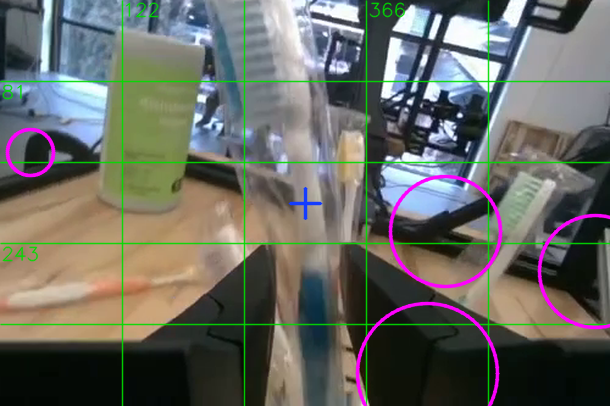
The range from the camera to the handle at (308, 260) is 3.9 in.
